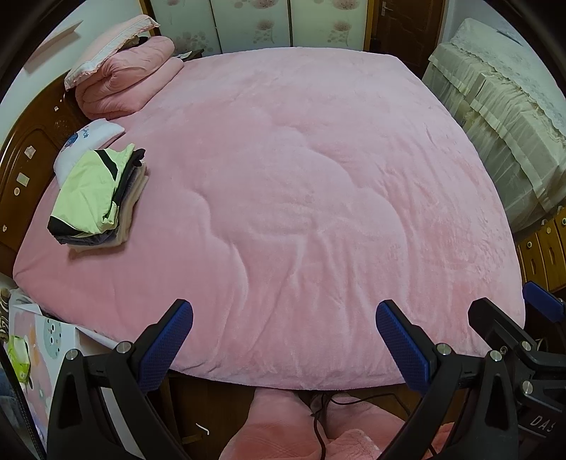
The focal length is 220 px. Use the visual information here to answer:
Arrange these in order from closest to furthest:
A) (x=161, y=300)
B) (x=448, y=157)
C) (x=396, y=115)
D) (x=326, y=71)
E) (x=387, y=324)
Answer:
(x=387, y=324)
(x=161, y=300)
(x=448, y=157)
(x=396, y=115)
(x=326, y=71)

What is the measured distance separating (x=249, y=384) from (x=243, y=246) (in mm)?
287

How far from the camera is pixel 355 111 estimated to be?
2.064 ft

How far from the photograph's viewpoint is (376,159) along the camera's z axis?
52.3cm

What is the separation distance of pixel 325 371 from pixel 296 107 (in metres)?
0.77

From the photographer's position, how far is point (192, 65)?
1.03 meters

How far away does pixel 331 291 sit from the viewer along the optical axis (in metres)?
0.39

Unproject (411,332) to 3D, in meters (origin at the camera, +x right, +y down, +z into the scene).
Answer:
(0.056, 0.041, 0.076)

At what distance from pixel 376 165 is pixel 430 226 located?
0.21 m

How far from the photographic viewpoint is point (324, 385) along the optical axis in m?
0.35

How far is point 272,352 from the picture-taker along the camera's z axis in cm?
35.6

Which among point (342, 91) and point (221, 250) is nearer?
point (221, 250)

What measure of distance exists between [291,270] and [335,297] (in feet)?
0.32

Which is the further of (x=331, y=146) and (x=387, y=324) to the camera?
(x=331, y=146)

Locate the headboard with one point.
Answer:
(25,166)

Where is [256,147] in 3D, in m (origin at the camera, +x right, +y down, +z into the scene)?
(-0.071, -0.256, 0.571)

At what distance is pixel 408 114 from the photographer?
619 mm

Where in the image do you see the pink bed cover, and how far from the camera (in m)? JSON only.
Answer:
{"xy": [301, 177], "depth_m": 0.509}

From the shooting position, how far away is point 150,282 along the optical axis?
0.42 meters
